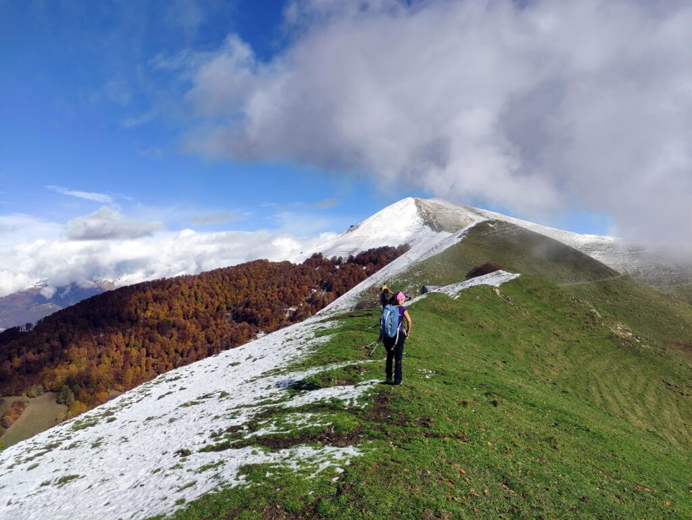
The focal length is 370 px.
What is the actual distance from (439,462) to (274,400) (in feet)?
35.6

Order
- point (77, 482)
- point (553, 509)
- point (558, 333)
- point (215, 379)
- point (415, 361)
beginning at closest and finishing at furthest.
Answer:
point (553, 509) < point (77, 482) < point (415, 361) < point (215, 379) < point (558, 333)

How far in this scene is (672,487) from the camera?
1522cm

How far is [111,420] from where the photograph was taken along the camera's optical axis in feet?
95.2

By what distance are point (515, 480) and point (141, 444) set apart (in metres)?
19.6

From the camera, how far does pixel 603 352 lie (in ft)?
135

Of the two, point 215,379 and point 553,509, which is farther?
point 215,379

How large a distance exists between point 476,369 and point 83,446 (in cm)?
2724

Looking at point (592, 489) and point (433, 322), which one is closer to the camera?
point (592, 489)

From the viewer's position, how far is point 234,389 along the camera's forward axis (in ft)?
86.4

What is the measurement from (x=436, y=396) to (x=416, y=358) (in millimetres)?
8073

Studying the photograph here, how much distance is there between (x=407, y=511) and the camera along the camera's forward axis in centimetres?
957

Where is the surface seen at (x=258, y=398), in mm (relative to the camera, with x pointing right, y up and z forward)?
(-5162, -8172, 21641)

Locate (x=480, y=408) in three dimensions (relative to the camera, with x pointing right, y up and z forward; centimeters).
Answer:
(644, -714, 1761)

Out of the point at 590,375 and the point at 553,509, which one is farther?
the point at 590,375

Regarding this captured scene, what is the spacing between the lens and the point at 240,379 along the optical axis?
2939 centimetres

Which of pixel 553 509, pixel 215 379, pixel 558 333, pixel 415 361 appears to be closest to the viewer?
pixel 553 509

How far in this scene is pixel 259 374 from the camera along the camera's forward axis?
2859 centimetres

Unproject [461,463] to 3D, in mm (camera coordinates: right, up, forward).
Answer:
(3889, -6865, 12383)

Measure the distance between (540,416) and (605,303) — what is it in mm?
62020

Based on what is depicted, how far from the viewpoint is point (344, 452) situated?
1277cm

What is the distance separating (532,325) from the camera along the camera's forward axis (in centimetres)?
4472

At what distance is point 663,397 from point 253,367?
126 feet
